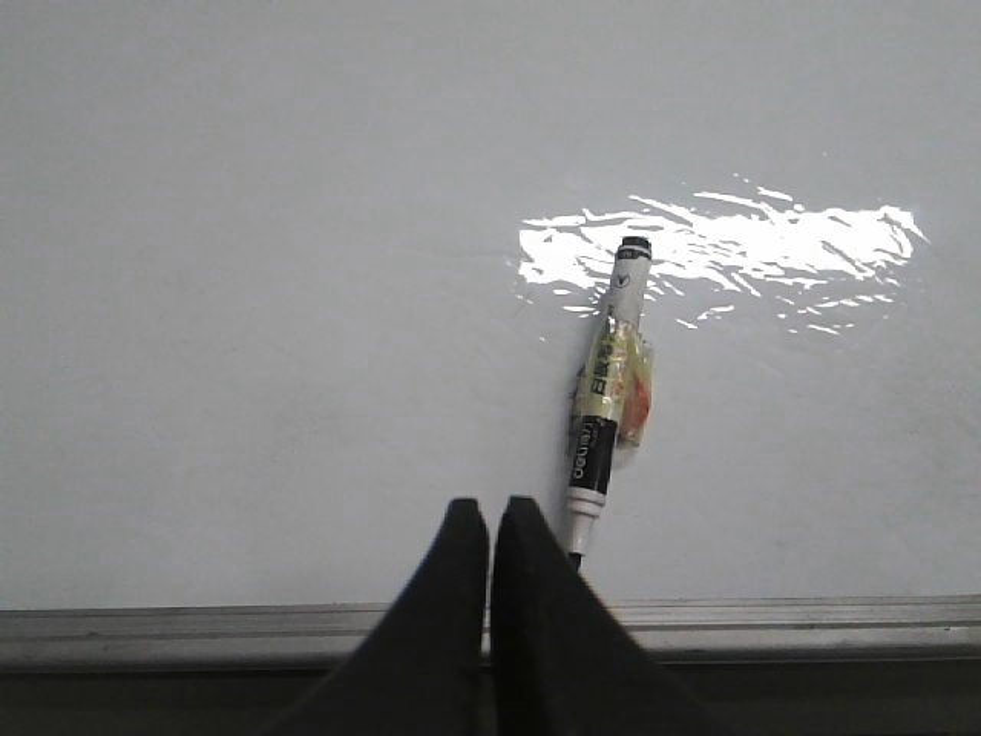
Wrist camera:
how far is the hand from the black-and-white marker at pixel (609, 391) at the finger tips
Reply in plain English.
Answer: Distance from the claw tips to the black-and-white marker at pixel (609, 391) is estimated at 18.1 centimeters.
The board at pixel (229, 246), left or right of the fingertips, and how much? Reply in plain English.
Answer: For the fingers to line up with the board at pixel (229, 246), the hand should shift 11.3 centimeters left.
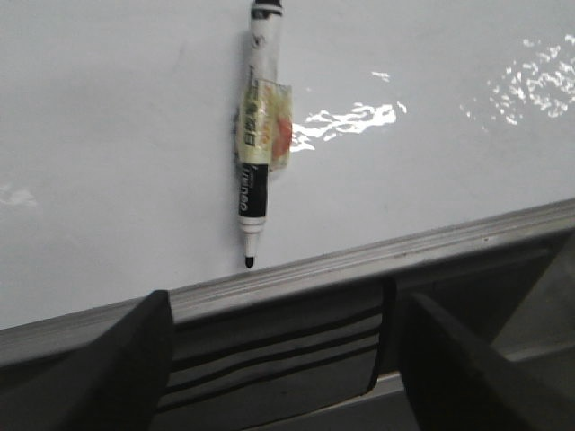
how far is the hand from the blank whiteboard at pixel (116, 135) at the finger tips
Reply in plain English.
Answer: Distance from the claw tips to the blank whiteboard at pixel (116, 135) is estimated at 15.9 centimeters.
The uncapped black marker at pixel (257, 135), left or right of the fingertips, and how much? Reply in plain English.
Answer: For the fingers to line up with the uncapped black marker at pixel (257, 135), the hand should shift 1.3 centimeters left.
